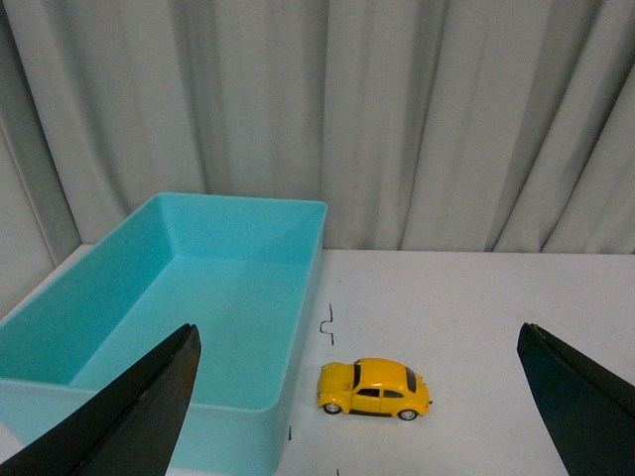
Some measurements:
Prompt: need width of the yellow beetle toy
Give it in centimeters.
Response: 5.0

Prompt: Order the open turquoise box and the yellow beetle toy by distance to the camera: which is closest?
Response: yellow beetle toy

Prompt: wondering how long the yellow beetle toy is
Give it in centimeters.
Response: 10.4

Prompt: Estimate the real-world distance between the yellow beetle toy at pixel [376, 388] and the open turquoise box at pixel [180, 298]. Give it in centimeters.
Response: 28.7

